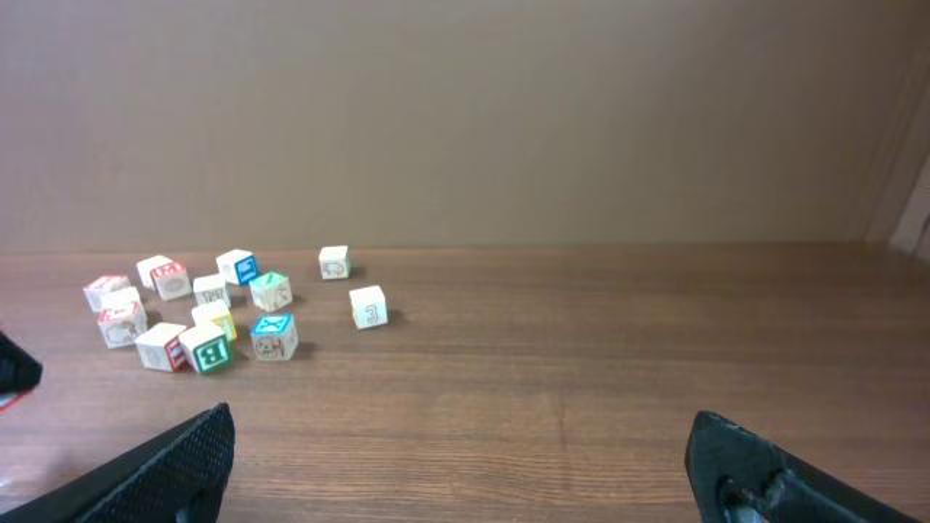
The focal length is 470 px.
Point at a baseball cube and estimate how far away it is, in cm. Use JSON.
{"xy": [276, 329], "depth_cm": 41.2}
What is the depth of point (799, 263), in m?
0.57
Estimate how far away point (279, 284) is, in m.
0.50
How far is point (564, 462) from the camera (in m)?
0.31
